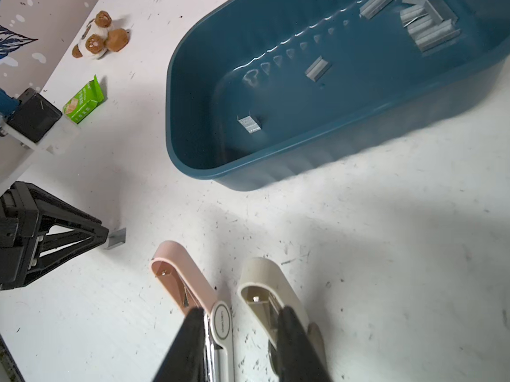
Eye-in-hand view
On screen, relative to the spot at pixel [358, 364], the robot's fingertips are higher.
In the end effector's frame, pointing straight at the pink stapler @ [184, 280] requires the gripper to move down.
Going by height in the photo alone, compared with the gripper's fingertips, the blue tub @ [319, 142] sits higher.
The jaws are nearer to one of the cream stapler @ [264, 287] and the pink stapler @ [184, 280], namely the cream stapler.
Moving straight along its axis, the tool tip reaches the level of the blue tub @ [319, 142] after 10 centimetres.
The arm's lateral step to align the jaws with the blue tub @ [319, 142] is 5 centimetres right.
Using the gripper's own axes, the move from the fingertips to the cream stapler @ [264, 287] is 1 centimetre right, 4 centimetres down and 4 centimetres forward.
